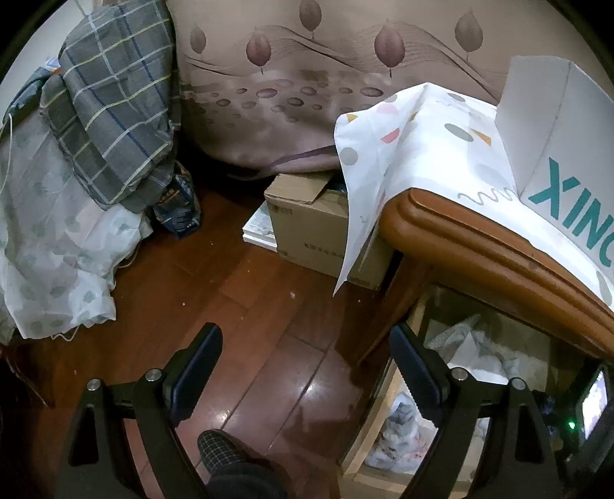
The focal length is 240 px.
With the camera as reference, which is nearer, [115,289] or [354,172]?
[354,172]

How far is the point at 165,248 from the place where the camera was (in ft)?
2.442

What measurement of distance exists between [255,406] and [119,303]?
0.579m

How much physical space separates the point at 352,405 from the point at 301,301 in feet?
0.957

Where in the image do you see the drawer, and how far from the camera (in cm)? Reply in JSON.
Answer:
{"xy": [383, 414], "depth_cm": 18.0}

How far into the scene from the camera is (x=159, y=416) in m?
0.048

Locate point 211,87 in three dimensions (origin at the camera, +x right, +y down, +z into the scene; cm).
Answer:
(-24.2, -43.8, 44.8)

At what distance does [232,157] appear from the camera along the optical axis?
2.088ft

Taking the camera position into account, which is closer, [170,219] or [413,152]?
[413,152]

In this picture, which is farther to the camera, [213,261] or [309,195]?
[213,261]

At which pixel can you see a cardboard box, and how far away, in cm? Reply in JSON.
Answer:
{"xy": [307, 230], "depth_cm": 53.1}

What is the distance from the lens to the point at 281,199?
0.493m

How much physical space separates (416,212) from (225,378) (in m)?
0.554

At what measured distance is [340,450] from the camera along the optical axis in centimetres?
39.3

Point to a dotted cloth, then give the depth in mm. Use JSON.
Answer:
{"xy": [415, 146], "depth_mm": 150}

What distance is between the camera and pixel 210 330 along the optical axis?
0.094 metres

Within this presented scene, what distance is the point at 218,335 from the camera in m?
0.099

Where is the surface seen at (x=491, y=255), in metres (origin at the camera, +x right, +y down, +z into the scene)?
(0.100, -0.003, 0.099)

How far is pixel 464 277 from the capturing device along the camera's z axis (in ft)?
0.372

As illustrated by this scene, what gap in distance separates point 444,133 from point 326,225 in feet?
1.131

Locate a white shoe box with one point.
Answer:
(556, 153)
